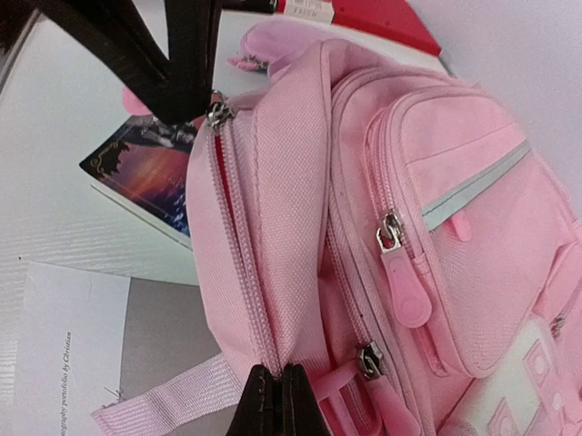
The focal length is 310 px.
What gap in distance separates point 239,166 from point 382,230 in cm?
6.0

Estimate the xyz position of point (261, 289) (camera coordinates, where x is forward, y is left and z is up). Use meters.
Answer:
(0.094, 0.007, -0.022)

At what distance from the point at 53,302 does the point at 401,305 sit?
22.2 centimetres

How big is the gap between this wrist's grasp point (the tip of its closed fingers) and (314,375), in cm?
0.8

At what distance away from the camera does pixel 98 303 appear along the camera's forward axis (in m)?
0.186

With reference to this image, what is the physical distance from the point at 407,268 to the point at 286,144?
6.5 cm

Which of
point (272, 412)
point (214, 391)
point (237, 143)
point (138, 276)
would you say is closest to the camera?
point (272, 412)

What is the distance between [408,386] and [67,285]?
0.720 feet

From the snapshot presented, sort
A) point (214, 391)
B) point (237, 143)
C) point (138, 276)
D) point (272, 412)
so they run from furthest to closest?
point (138, 276)
point (214, 391)
point (237, 143)
point (272, 412)

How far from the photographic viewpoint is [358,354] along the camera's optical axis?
106 mm

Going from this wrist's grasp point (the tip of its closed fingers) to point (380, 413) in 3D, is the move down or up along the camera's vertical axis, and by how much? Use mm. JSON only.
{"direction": "down", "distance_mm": 23}

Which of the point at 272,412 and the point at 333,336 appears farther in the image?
the point at 333,336

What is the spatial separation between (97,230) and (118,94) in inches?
6.49

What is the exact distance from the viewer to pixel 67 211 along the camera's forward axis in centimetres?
24.0

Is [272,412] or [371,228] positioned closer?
[272,412]

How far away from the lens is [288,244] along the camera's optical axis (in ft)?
0.314

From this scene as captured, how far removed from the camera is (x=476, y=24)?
42.8 cm

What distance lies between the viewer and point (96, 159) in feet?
0.773

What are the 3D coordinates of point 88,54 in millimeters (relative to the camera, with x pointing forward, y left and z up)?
(320, 259, 219)

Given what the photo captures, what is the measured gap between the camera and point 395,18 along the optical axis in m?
0.487

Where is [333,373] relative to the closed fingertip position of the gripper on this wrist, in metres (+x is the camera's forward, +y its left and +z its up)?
(0.003, -0.014, -0.002)

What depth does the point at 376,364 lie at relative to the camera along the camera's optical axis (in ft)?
0.339

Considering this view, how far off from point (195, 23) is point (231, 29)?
38.0cm

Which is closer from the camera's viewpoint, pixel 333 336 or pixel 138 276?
pixel 333 336

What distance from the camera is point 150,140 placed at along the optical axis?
259mm

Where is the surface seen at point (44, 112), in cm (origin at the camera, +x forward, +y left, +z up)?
(27.3, 27.6, 12.3)

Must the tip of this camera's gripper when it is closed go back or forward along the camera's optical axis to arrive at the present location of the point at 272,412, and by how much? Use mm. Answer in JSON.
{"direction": "back", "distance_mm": 22}
